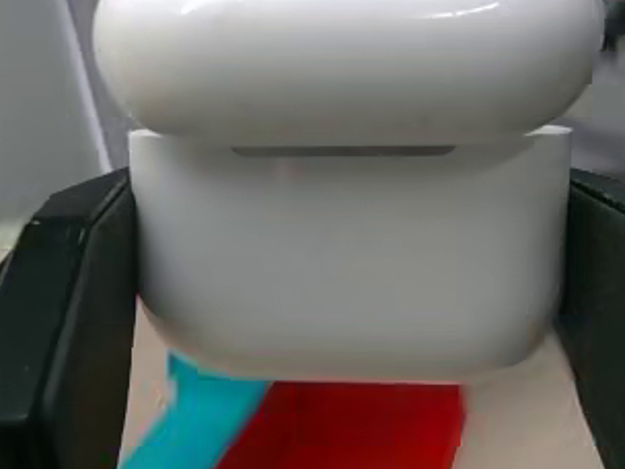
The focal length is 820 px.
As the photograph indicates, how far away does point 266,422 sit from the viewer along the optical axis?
0.333 metres

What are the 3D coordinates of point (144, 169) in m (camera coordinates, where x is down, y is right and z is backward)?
(-0.007, -0.019, -0.088)

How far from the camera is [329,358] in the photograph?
0.092m

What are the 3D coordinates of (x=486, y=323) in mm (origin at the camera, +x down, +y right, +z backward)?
(9, 18, -88)

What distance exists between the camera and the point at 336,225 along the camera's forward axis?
0.289ft

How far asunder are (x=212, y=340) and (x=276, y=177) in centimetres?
2.0

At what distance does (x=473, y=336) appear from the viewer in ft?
0.289

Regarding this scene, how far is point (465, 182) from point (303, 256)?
0.019m

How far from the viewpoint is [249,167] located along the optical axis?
8.7 centimetres

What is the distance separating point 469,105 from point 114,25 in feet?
0.112

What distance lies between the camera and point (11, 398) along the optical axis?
0.060 metres

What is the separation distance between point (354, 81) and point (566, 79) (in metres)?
0.020

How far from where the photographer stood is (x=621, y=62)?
13.27 inches

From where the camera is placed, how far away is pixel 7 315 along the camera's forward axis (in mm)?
67

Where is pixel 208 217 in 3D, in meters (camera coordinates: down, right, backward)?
(-0.002, -0.011, -0.089)

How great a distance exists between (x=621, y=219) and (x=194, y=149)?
4.4cm

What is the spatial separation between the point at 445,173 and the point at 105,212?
36mm

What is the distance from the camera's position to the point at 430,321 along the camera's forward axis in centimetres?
8.9
